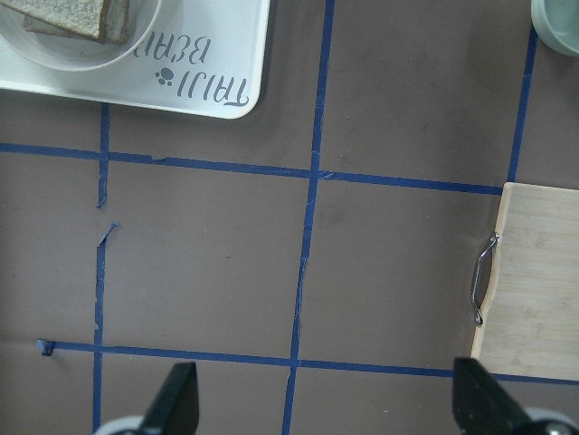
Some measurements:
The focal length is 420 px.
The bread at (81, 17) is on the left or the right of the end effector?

Left, that's it.

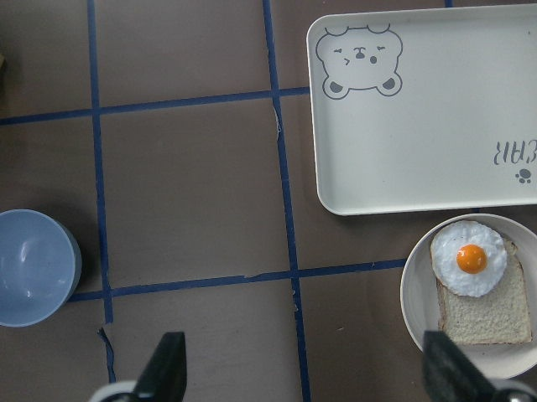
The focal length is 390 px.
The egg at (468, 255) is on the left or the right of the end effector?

Right, that's it.

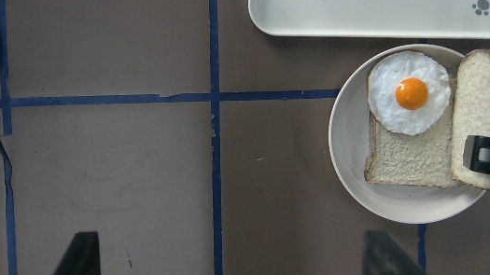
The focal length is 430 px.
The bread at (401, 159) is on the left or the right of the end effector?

Right, that's it.

